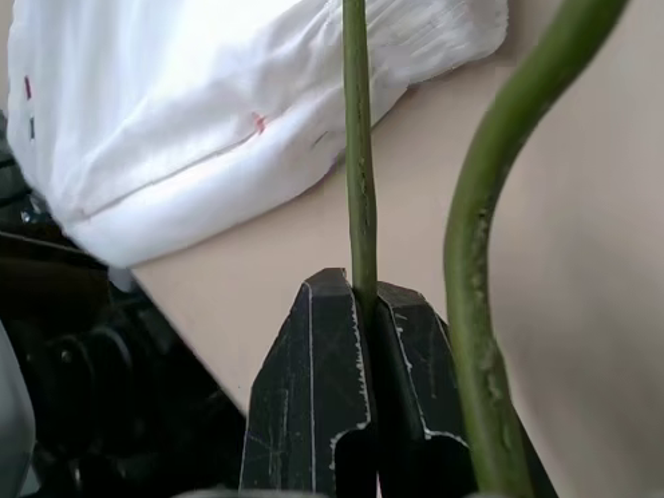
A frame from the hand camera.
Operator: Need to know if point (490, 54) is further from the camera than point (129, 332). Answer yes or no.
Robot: no
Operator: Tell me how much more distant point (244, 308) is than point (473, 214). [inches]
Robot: Compared with point (473, 214), point (244, 308) is farther from the lens by 5.8 in.
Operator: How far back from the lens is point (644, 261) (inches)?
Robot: Point (644, 261) is at a depth of 4.8 in.
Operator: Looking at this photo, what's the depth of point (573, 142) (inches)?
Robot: The camera depth at point (573, 142) is 5.2 in.
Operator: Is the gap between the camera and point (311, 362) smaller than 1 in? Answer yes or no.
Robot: no
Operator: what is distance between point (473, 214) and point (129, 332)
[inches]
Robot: The Euclidean distance from point (473, 214) to point (129, 332) measures 13.9 in.
